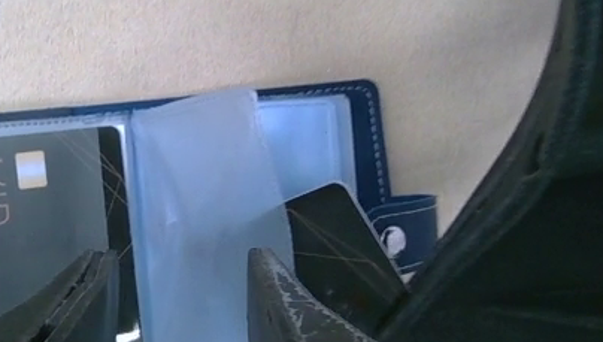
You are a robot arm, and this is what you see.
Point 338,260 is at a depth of 17.0 centimeters.
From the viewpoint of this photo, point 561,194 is 12.8 centimeters away.
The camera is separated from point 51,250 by 19.5 centimeters.
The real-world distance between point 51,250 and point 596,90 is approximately 15.6 centimeters.
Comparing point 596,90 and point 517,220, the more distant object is point 517,220.
